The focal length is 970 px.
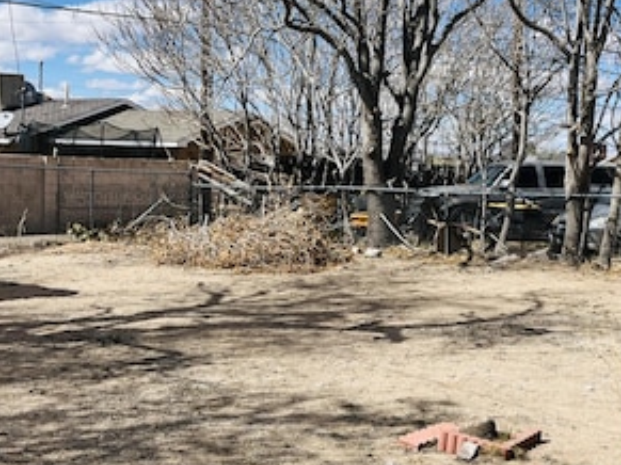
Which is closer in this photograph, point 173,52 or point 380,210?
point 380,210

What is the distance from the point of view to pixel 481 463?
219 inches

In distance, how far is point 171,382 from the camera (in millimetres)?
7777

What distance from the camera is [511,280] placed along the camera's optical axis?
15098mm

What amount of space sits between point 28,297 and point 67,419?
662cm

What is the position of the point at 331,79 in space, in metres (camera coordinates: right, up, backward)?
(0.51, 3.50, -22.43)

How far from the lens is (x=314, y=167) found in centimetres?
2329

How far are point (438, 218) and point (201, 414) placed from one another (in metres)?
12.9

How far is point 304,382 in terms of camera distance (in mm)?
7750

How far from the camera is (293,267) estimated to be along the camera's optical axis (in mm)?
16786

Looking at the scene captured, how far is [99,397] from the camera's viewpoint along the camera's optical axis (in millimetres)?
7289

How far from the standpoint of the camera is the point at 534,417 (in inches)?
262

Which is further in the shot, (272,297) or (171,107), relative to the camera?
(171,107)

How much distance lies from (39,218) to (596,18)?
14676 millimetres

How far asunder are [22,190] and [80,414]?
18.4m

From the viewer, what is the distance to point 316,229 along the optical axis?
57.9ft

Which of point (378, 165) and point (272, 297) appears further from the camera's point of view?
point (378, 165)

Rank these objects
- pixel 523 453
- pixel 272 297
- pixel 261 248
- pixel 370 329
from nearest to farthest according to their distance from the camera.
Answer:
pixel 523 453
pixel 370 329
pixel 272 297
pixel 261 248

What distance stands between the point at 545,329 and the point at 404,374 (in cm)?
296

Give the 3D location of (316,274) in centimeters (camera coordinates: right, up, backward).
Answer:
(12, -70, -1627)

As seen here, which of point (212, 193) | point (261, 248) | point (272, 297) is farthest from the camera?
point (212, 193)

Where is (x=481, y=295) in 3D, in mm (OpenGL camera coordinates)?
(2380, -879, -13349)

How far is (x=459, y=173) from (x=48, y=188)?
10.7 metres
